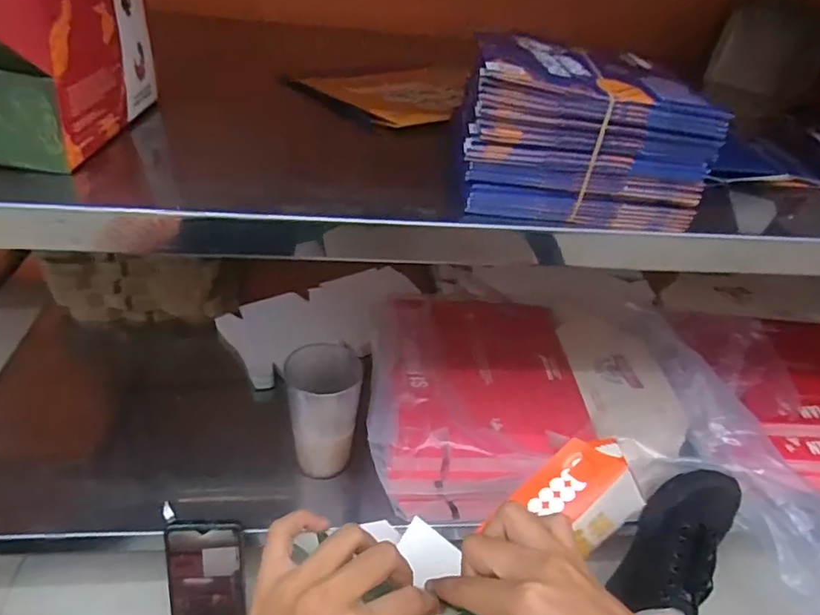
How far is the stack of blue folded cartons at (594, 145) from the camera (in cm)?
41.0
